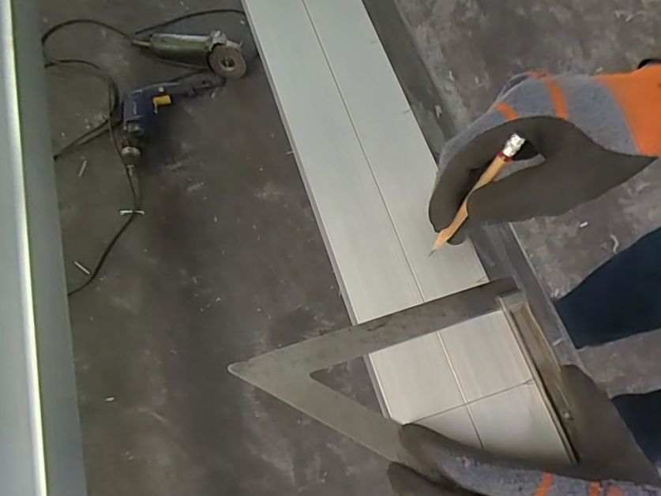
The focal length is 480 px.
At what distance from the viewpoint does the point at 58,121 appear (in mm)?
1168

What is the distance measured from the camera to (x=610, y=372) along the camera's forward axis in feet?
3.195

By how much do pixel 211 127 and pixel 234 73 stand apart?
0.152m

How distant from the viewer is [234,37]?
1.247 m

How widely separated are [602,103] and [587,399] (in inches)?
7.17

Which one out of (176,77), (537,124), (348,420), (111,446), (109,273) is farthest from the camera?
(176,77)

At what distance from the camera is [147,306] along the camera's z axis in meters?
1.040

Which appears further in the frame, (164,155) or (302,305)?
(164,155)

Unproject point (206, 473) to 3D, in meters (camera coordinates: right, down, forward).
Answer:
(-0.241, 0.439, 0.931)

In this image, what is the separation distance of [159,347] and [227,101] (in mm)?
632

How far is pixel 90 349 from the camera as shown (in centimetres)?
102.1

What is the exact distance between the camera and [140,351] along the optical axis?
101.3cm

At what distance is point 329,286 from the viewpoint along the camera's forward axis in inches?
41.36

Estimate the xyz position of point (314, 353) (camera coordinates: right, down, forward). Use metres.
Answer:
(-0.011, 0.072, 0.326)

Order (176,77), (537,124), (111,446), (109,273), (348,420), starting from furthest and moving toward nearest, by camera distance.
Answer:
(176,77)
(109,273)
(111,446)
(348,420)
(537,124)

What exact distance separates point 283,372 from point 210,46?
3.627 ft

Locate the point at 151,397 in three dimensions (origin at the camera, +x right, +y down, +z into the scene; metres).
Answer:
(-0.368, 0.307, 0.983)

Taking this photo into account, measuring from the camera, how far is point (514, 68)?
4.032ft

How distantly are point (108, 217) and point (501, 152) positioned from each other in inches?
40.93

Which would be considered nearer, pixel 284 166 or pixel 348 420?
pixel 348 420

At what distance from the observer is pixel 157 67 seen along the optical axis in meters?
1.251

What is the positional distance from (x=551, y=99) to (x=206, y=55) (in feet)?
3.537
